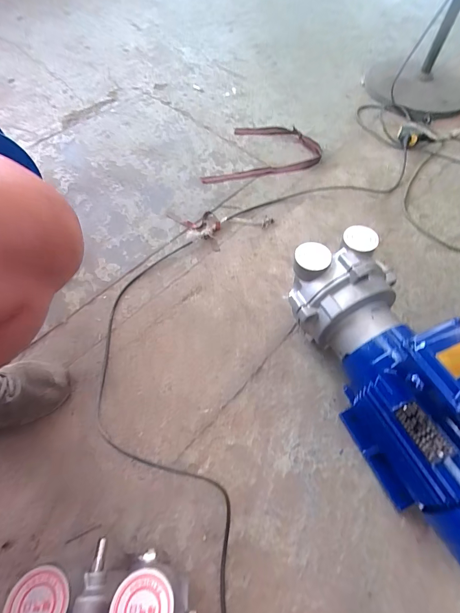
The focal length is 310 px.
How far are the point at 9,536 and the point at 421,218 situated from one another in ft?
3.992

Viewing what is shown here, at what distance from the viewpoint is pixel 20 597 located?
0.336m

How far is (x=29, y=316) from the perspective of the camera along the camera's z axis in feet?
1.127

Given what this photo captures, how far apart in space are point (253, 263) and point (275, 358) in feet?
0.879

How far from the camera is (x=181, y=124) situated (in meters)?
1.126

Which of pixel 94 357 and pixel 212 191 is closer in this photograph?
pixel 94 357

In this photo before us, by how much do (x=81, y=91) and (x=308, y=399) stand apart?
1468 millimetres

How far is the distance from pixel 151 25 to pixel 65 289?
4.967ft

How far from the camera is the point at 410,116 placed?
1.118 metres

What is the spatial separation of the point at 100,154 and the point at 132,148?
0.108 m

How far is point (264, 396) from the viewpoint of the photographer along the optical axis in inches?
25.40

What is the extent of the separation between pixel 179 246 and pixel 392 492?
0.725 m

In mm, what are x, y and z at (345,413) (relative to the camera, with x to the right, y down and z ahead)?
(235, 217, 613)

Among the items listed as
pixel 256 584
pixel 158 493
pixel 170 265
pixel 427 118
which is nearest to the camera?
pixel 256 584

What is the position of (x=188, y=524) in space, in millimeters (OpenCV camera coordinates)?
(-70, 377, 536)

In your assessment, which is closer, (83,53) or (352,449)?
(352,449)

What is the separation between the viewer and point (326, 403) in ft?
2.072

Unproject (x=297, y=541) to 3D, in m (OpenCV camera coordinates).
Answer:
(0.115, 0.396, 0.517)

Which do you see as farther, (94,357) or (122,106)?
(122,106)

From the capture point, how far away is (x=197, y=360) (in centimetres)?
68.3

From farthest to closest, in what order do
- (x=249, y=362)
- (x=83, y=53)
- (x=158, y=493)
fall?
(x=83, y=53) → (x=249, y=362) → (x=158, y=493)

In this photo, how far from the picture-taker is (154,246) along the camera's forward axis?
2.799 ft

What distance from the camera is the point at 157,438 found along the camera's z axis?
23.92 inches
